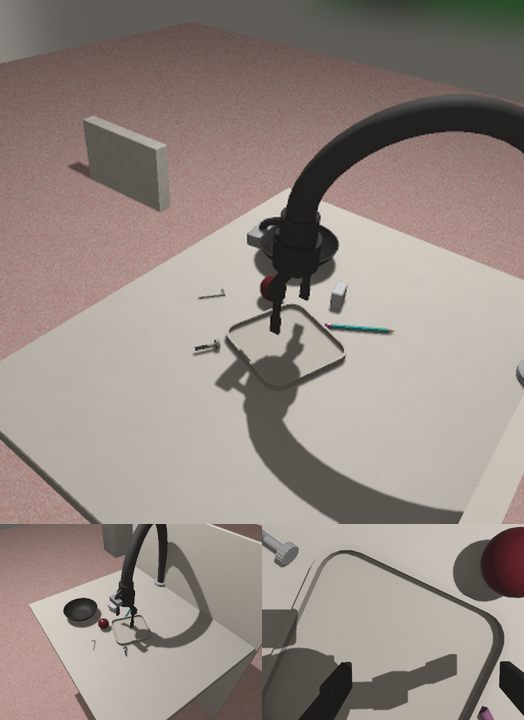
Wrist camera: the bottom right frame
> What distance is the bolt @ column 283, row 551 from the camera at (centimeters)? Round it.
About 19 centimeters.
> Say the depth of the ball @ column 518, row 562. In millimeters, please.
About 151 millimeters from the camera.
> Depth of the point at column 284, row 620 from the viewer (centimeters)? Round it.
Around 22 centimeters.
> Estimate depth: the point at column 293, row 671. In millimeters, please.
That's 218 millimeters.
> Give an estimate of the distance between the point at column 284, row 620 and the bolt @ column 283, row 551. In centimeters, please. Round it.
roughly 6 centimeters
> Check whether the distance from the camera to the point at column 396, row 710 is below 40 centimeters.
Yes
